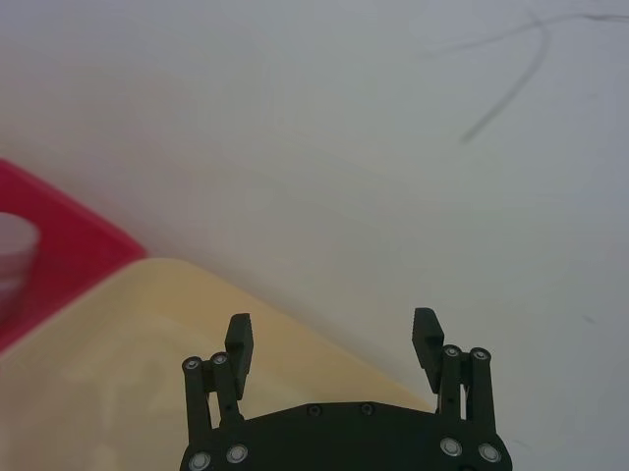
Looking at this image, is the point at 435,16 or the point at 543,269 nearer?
the point at 435,16

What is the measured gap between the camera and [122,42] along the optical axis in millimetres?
330

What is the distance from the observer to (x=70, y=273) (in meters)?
0.355

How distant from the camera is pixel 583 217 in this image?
307 millimetres

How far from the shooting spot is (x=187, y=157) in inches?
14.27

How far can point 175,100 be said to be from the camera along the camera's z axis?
342 mm

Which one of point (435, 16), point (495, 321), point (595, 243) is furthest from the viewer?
point (495, 321)

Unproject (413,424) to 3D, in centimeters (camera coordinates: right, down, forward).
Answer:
(2.6, 5.1, 10.4)

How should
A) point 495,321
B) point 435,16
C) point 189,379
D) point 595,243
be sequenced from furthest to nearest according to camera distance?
point 495,321
point 595,243
point 435,16
point 189,379

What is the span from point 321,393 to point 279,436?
11.73 inches

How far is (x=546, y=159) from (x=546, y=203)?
3.7 cm

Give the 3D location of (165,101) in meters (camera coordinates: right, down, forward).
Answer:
(-0.135, -0.120, 0.344)

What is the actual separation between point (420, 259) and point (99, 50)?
34.1 centimetres

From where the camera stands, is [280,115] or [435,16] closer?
[435,16]

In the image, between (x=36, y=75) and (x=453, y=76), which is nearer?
(x=453, y=76)

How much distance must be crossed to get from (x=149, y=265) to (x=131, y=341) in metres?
0.070

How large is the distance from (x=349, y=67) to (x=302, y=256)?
17.7 centimetres

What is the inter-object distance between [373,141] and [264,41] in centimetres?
11.8

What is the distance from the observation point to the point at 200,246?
0.400 meters

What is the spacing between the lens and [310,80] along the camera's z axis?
31.1 centimetres

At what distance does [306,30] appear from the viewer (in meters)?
0.296

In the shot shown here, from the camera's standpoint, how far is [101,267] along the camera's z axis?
1.183 feet

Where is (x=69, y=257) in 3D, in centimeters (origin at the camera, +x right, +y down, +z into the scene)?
(-22.9, 2.0, 35.5)
